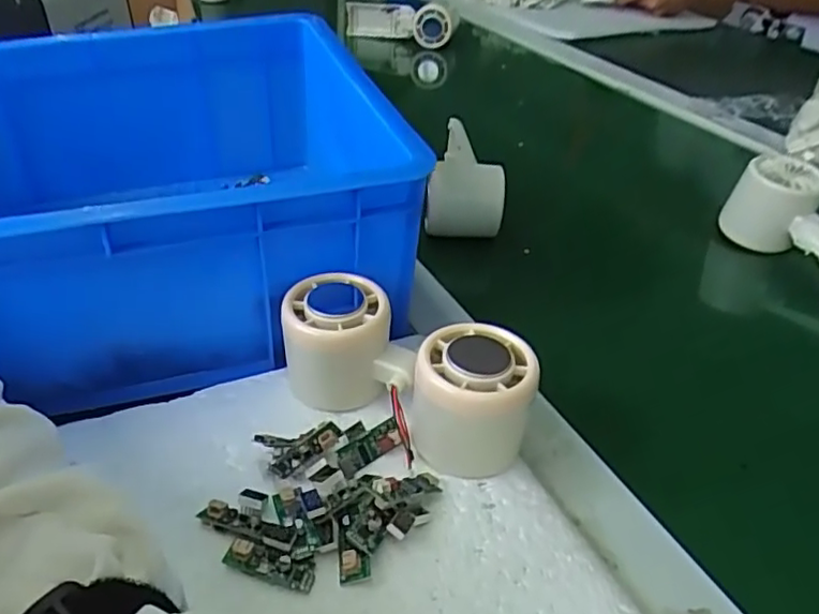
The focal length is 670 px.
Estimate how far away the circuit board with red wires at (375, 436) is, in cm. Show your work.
Opposite edges: (392, 386), (408, 467)
Actual size ~ 4.1 cm
Size in pixels = sqrt((408 - 392)**2 + (467 - 386)**2) = 83 px
Distance = focal length * actual size / size in pixels = 670 * 4.1 / 83 = 33.1 cm
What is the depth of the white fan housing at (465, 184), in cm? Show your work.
Opposite edges: (459, 119), (449, 237)
Actual size ~ 9.5 cm
Size in pixels = sqrt((459 - 449)**2 + (237 - 119)**2) = 118 px
Distance = focal length * actual size / size in pixels = 670 * 9.5 / 118 = 53.9 cm
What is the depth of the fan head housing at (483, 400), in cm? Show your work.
Opposite edges: (475, 322), (475, 478)
Actual size ~ 7.6 cm
Size in pixels = 478 - 322 = 156 px
Distance = focal length * actual size / size in pixels = 670 * 7.6 / 156 = 32.6 cm
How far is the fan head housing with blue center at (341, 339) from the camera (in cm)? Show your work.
Opposite edges: (335, 272), (335, 412)
Actual size ~ 7.5 cm
Size in pixels = 412 - 272 = 140 px
Distance = focal length * actual size / size in pixels = 670 * 7.5 / 140 = 35.9 cm
